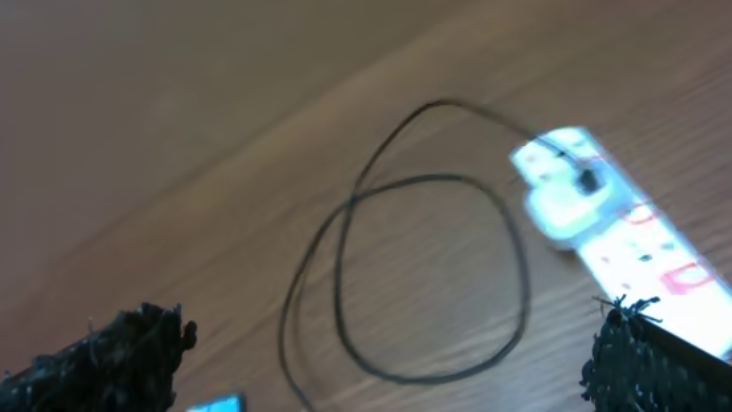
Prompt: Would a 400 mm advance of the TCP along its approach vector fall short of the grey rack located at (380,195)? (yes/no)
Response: No grey rack in this image

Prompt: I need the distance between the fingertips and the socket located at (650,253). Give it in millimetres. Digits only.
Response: 279

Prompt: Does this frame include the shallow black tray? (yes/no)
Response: No

